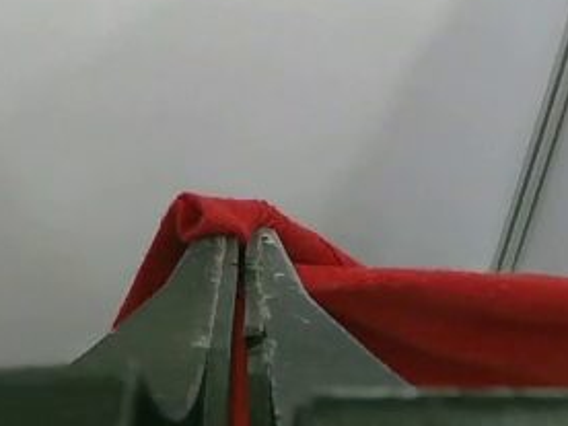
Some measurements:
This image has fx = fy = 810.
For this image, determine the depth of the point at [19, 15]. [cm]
About 75.0 cm.
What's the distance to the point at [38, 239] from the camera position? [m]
About 0.886 m.
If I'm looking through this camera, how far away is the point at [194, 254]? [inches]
About 4.9 in.
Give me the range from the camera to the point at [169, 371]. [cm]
About 8.1 cm.
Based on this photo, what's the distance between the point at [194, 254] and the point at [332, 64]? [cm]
About 85.4 cm.
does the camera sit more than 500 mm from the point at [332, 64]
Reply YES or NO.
YES.
